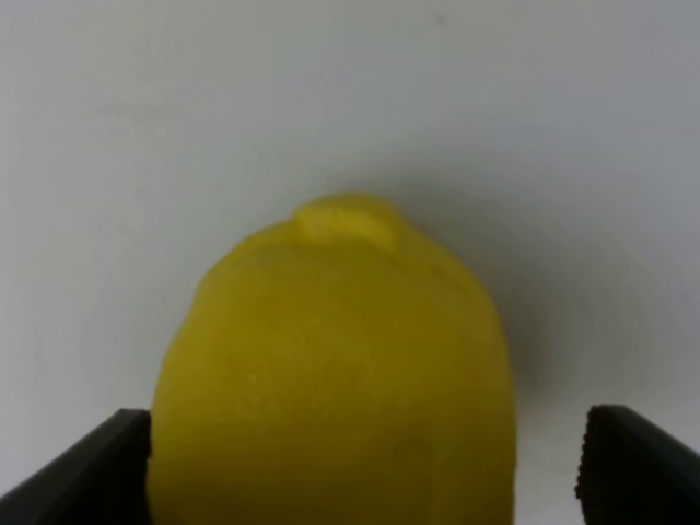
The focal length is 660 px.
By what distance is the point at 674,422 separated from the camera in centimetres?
14.6

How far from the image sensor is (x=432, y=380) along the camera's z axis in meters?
0.090

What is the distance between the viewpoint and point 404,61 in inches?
5.15

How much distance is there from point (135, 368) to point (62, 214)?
0.122 ft

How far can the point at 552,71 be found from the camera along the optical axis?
0.424 ft

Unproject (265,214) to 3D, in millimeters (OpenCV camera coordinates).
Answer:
(-20, -11, 140)

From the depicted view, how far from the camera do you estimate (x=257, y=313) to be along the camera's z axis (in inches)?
3.57

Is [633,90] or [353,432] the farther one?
[633,90]

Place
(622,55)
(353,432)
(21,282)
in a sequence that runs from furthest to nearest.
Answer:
1. (21,282)
2. (622,55)
3. (353,432)

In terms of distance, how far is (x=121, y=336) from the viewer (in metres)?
0.149

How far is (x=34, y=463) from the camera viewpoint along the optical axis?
0.158 m

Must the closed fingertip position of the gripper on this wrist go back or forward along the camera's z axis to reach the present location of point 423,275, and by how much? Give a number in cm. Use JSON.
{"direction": "back", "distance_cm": 2.1}

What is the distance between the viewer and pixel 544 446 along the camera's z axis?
0.150 meters

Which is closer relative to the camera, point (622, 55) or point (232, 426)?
point (232, 426)

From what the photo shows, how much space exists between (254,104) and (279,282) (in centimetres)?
5.5

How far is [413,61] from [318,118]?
0.022 metres

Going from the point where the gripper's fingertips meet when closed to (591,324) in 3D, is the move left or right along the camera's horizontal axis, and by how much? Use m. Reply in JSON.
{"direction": "right", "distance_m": 0.046}

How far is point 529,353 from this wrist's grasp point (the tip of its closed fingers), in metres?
0.041

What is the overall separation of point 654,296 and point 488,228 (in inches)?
1.47

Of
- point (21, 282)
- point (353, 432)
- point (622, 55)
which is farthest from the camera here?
point (21, 282)

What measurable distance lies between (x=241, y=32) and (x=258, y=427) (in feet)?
0.268

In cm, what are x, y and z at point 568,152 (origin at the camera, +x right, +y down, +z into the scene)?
(4.2, -2.3, 13.3)

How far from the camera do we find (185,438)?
8.9cm

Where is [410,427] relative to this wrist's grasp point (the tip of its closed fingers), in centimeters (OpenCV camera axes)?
(0.4, -0.9, -3.6)

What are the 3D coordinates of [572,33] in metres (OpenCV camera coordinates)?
(0.041, -0.044, 0.127)

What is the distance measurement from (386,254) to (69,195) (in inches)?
3.08

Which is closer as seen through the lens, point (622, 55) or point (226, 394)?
point (226, 394)
